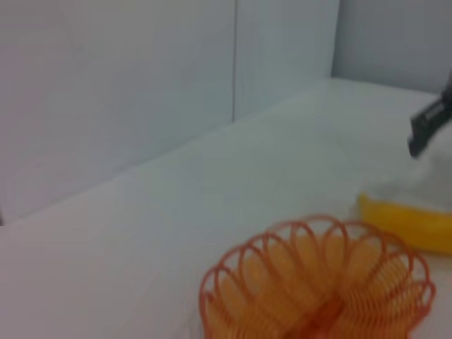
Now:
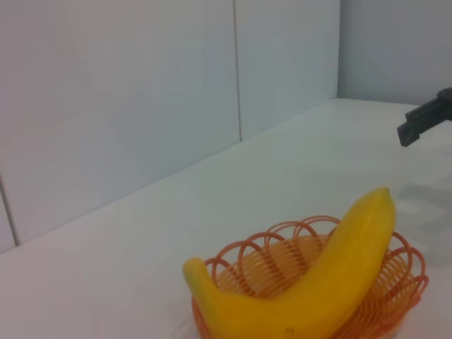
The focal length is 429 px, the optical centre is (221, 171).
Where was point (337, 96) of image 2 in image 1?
[332, 75]
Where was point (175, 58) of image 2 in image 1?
[171, 33]
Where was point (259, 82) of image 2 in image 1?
[255, 61]
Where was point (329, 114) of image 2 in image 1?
[322, 96]
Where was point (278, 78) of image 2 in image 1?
[274, 57]
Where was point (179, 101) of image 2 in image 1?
[172, 79]
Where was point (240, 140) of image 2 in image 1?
[232, 121]
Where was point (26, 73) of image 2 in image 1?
[12, 46]
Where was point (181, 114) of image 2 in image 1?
[174, 92]
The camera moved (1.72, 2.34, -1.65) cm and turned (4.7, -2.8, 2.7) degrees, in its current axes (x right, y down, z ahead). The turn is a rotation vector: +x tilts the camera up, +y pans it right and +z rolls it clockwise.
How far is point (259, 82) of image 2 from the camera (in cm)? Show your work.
Same point in image 1: (255, 61)
Lens distortion: small
Corrected for the turn = (255, 61) rotated by (-4.7, 2.8, -2.7) degrees = (271, 95)
Shift in y = 95 - 82 = 13 px
Pixels from centre = 95 - 171 = -76 px
Depth = (focal length * move down - pixels from centre * move ahead) / shift = (429 * 2.34 - (-76) * (-1.65)) / 13 = (1003.86 - 125.4) / 13 = 878.46 / 13 = 67.6 cm
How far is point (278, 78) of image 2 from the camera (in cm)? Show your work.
Same point in image 1: (274, 57)
Lens distortion: small
Corrected for the turn = (274, 57) rotated by (-4.7, 2.8, -2.7) degrees = (290, 90)
Shift in x = 290 - 278 = 12 px
Pixels from centre = 290 - 221 = 69 px
Depth = (focal length * move right - pixels from centre * move ahead) / shift = (429 * 1.72 - 69 * (-1.65)) / 12 = (737.88 - (-113.85)) / 12 = 851.73 / 12 = 71.0 cm
